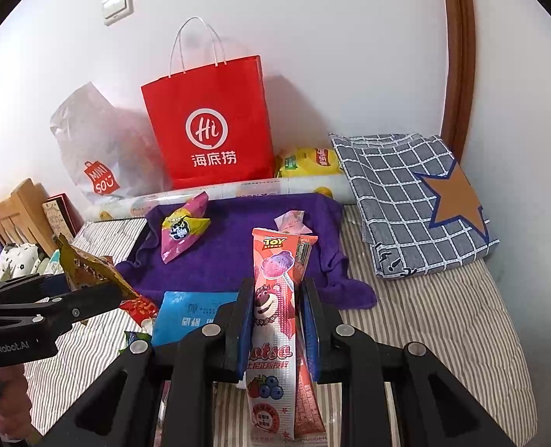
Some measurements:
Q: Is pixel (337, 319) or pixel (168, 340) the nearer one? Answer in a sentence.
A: That's pixel (337, 319).
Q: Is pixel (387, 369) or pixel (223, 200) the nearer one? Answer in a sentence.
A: That's pixel (387, 369).
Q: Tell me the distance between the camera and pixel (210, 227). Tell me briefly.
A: 0.425 meters from the camera.
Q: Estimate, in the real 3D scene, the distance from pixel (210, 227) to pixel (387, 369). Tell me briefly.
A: About 0.399 meters apart.
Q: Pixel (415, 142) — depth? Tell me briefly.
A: About 0.432 meters from the camera.
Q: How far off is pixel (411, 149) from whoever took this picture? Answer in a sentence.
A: Its depth is about 0.434 meters.
